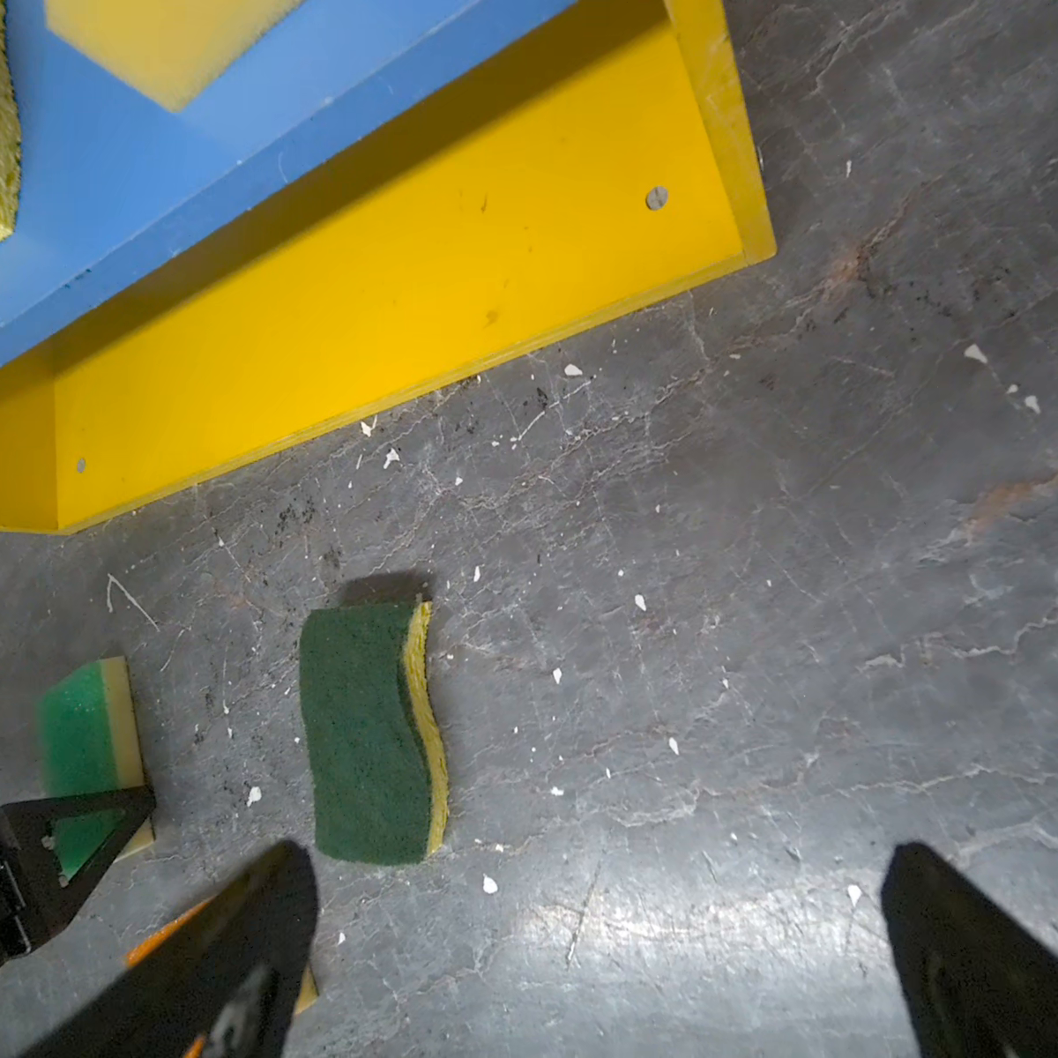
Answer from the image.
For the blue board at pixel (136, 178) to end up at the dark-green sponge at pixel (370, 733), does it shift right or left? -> Right
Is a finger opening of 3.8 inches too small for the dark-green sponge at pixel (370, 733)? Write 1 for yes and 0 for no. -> 0
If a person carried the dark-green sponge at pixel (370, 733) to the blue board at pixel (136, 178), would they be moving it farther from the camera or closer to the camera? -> Closer
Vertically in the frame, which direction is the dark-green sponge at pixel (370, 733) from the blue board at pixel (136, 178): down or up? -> Down
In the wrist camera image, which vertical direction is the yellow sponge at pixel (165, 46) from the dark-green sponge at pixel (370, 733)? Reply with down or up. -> Up
